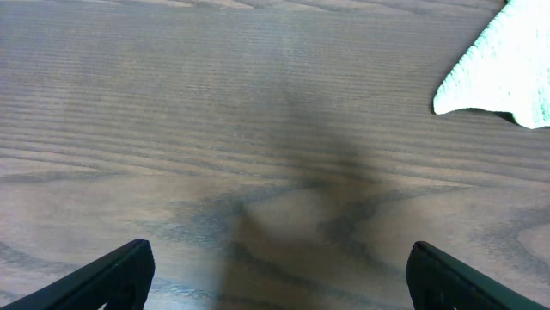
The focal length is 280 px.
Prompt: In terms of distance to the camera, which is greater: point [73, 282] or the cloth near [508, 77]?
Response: The cloth near [508, 77].

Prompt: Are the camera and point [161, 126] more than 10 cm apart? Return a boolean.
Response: True

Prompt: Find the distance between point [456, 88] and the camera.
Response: About 23.4 cm.

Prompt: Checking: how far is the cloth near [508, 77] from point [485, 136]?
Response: About 6.8 cm.

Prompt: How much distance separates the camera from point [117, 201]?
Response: About 19.2 cm.

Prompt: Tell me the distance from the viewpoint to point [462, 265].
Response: About 7.4 cm.

